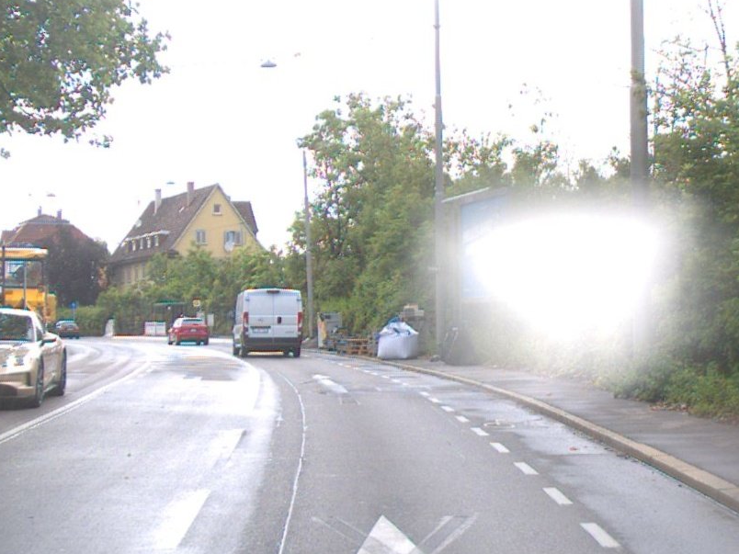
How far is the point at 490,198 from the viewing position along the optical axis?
3987cm

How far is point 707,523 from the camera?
10256 mm

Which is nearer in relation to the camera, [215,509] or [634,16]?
[215,509]

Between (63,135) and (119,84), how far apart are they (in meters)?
2.85

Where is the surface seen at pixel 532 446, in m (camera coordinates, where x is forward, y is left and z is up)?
(15.53, -1.72, -1.71)

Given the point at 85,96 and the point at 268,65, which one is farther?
the point at 268,65

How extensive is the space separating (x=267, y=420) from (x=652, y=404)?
5.24 m

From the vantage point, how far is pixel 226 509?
11204 mm

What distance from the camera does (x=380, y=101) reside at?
7310 cm

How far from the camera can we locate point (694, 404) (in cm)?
1890

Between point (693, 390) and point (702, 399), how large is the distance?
82cm

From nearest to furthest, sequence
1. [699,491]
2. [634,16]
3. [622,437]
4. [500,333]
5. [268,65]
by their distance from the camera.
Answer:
1. [699,491]
2. [622,437]
3. [634,16]
4. [500,333]
5. [268,65]

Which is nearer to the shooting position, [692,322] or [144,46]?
[692,322]

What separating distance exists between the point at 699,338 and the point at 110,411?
834 cm

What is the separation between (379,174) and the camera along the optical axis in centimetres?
7329

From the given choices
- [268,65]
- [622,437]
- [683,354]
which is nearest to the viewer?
[622,437]

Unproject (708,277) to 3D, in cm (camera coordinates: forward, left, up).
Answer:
(2093, -482, 0)

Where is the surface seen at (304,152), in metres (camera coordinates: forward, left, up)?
(73.21, 3.16, 5.79)

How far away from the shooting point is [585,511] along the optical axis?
1089 cm

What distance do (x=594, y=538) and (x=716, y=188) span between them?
40.7ft

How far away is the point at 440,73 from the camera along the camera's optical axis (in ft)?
141

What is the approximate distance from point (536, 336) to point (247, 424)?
17116 mm

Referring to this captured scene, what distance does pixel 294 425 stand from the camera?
18.9 meters
